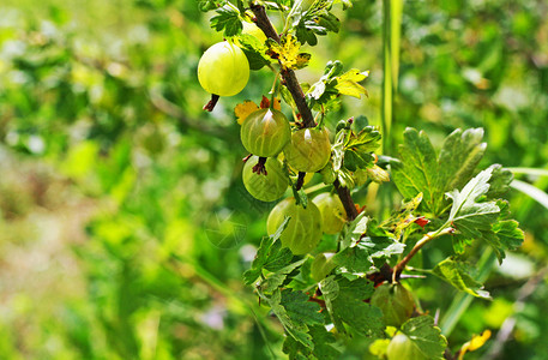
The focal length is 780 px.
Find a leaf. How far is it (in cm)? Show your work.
Location: (437, 167)
Opposite edges: (396, 185), (483, 143)
Size in the image = sqrt((483 - 396)^2 + (185 - 143)^2) = 97 px
Actual size ≈ 3.6 cm
Depth = focal length * actual size / size in the image = 780 * 3.6 / 97 = 28.9 cm
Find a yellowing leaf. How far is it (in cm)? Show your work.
Location: (289, 53)
Opposite edges: (270, 40), (307, 64)
Size in the image = sqrt((307 - 270)^2 + (64 - 40)^2) = 44 px
Actual size ≈ 1.4 cm
Depth = focal length * actual size / size in the image = 780 * 1.4 / 44 = 24.8 cm
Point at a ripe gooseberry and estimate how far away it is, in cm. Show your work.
Location: (296, 226)
Opposite edges: (275, 207), (317, 245)
Size in the image = sqrt((317 - 275)^2 + (245 - 207)^2) = 57 px
Actual size ≈ 2.0 cm
Depth = focal length * actual size / size in the image = 780 * 2.0 / 57 = 27.4 cm
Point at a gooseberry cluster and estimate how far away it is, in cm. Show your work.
Location: (277, 154)
Opposite edges: (220, 43), (330, 269)
Size in the image = sqrt((330 - 220)^2 + (269 - 43)^2) = 251 px
Actual size ≈ 8.2 cm
Depth = focal length * actual size / size in the image = 780 * 8.2 / 251 = 25.5 cm
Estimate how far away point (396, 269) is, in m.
0.28
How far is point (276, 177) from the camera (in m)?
0.26
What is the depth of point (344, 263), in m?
0.26
